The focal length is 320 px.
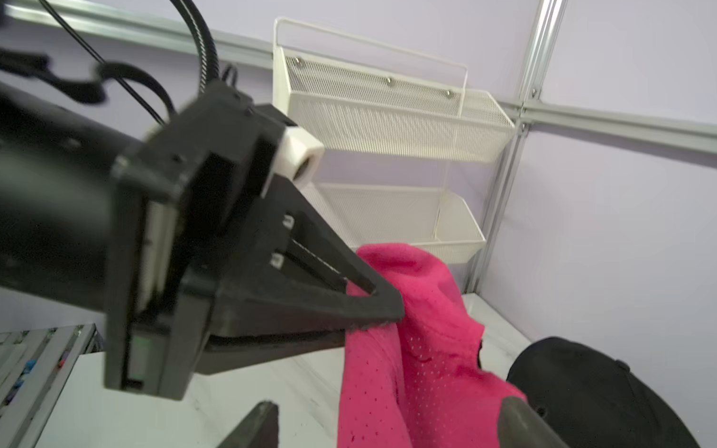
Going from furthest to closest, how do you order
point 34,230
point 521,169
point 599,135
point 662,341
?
point 521,169 → point 599,135 → point 662,341 → point 34,230

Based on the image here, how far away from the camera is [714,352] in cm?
36.6

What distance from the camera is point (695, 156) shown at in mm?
384

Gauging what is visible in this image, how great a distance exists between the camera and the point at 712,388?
367mm

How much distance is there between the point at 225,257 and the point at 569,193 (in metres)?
0.619

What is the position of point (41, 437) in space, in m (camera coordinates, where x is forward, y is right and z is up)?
(0.362, -0.332, -0.212)

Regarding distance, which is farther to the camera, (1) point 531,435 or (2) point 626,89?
(2) point 626,89

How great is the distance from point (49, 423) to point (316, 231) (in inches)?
17.68

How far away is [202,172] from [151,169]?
0.017m

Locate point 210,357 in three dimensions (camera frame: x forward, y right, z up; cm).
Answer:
(11.1, -4.9, -4.2)

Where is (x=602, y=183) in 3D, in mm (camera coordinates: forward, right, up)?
(495, 404, 62)

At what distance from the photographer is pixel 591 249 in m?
0.513

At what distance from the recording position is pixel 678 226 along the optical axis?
40.2 centimetres

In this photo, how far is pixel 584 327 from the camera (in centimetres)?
52.1

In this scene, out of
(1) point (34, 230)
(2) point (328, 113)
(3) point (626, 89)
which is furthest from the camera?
(3) point (626, 89)

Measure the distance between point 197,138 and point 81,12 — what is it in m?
0.427

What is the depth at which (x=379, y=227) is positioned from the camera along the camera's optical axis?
0.568 m

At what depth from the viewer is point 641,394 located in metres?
0.335

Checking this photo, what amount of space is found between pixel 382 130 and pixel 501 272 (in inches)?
18.58

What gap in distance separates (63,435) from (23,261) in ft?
1.339

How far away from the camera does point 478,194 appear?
2.257 feet

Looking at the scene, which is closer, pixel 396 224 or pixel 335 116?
pixel 335 116

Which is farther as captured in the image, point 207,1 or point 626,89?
point 626,89
